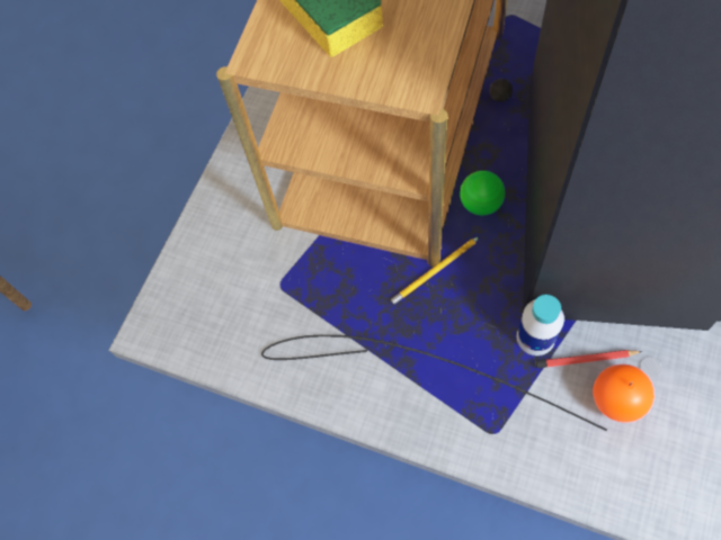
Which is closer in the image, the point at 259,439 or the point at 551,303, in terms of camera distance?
the point at 551,303

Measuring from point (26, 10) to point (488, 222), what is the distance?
1890mm

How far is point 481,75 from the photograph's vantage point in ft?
3.669

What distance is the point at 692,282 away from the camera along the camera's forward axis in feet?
2.755

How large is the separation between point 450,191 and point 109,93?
4.802 ft

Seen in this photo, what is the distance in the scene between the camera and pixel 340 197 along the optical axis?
105.0cm

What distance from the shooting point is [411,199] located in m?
1.041

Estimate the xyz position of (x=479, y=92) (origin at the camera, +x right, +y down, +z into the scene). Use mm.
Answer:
(166, -247, 1106)

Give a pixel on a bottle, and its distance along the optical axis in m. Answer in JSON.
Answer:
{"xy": [540, 325], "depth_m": 0.885}

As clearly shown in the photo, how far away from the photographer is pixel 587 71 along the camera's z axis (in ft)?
2.005

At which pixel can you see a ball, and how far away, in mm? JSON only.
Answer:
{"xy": [482, 192], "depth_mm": 992}

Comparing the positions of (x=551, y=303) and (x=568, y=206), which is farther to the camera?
(x=551, y=303)

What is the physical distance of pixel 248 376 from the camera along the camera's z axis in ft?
3.174

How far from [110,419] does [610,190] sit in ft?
4.650

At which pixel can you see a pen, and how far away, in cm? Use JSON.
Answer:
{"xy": [434, 270], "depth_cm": 100.2}

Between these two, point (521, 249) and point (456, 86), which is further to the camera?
point (521, 249)

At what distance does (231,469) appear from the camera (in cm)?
173.4

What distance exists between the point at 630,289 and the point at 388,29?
0.384 metres

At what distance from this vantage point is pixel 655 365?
3.073 feet

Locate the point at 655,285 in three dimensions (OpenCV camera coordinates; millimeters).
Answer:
(317, 16, 855)
